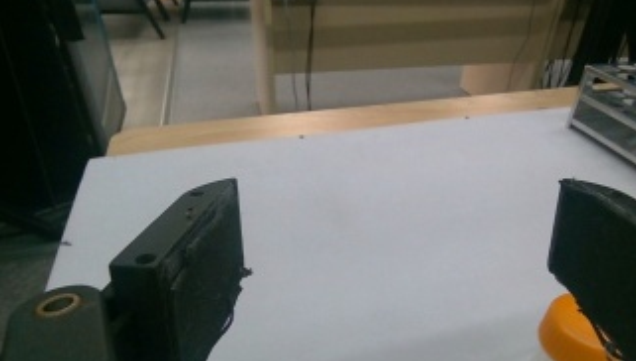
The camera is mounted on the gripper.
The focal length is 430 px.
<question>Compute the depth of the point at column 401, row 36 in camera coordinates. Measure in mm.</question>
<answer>Maybe 1637 millimetres.</answer>
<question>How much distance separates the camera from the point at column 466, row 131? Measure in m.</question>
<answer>Its depth is about 0.474 metres.</answer>
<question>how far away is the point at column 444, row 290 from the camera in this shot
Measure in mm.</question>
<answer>I'd say 277 millimetres.</answer>
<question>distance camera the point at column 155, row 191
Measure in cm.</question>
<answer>37.4 centimetres, roughly.</answer>
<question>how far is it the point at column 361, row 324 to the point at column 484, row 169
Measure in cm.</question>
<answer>Approximately 22.4 centimetres.</answer>
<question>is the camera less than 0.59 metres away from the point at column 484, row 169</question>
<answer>yes</answer>
